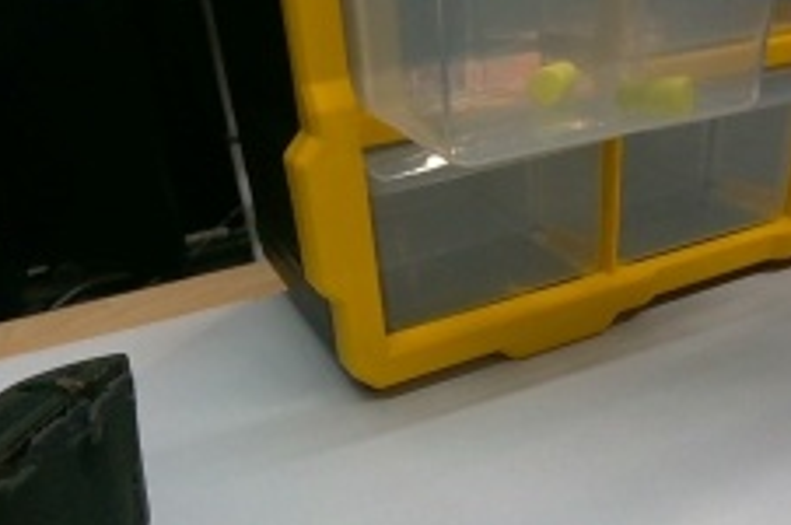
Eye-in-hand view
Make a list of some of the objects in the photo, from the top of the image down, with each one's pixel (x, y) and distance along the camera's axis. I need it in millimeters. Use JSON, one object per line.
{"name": "small yellow-green object", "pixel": [554, 82], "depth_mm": 229}
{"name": "small yellow-green object", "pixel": [670, 96], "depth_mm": 242}

